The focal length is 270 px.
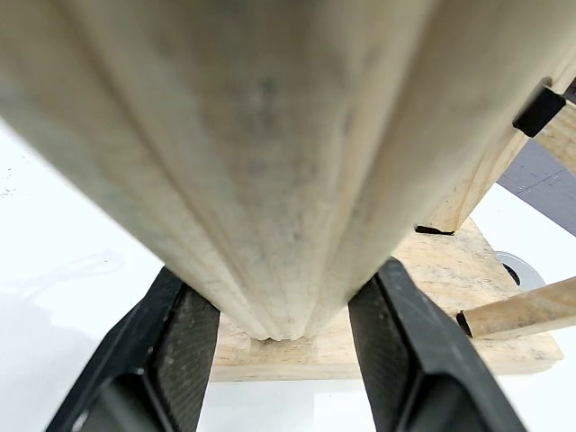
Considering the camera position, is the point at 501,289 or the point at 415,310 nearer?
the point at 415,310

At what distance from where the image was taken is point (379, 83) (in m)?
0.032

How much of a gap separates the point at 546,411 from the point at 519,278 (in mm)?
109

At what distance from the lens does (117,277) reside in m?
0.185

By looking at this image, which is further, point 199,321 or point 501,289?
point 501,289

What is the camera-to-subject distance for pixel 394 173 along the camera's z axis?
4.3 centimetres

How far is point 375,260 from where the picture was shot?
62mm

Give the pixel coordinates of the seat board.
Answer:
(433, 270)

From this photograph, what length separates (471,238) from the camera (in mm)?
242

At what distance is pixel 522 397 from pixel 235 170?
0.771 ft

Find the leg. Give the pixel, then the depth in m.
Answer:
[270,135], 0.035 m

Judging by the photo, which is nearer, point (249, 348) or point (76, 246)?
point (249, 348)

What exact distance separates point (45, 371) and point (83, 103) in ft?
0.578

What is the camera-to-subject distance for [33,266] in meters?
0.180

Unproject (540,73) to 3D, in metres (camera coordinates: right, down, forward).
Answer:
(0.031, -0.020, 0.033)

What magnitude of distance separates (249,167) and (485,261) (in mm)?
254

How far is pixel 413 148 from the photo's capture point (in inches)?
1.55

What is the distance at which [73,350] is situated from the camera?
153 millimetres

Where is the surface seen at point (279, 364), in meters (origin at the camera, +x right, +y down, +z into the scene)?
(-0.003, 0.062, 0.130)
